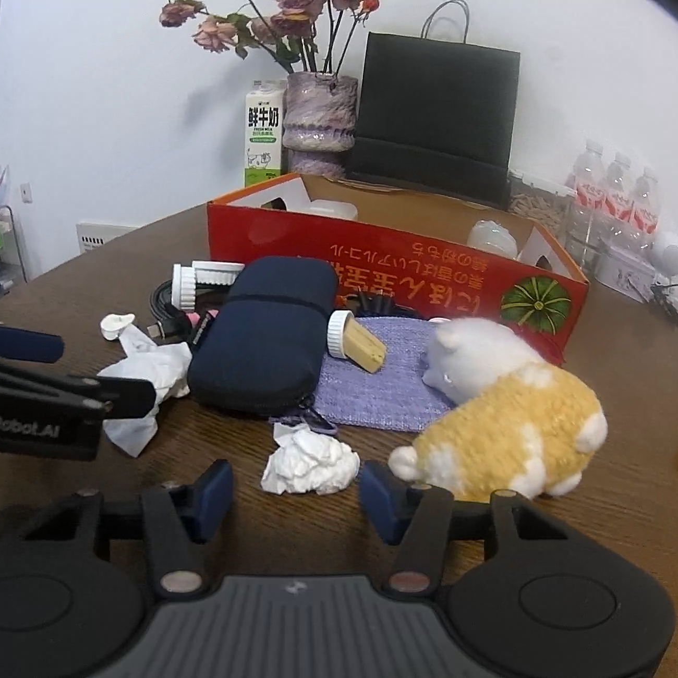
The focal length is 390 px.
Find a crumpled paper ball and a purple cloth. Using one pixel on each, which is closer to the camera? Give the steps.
Crumpled paper ball: at (310, 464), depth ≈ 16.7 cm
Purple cloth: at (384, 374), depth ≈ 24.1 cm
Depths: 16.7 < 24.1
Closer: crumpled paper ball
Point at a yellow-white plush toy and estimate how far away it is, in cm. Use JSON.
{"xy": [505, 412], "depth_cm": 14.4}
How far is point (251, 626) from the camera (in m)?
0.047
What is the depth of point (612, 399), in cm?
23.8
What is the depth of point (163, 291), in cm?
29.2
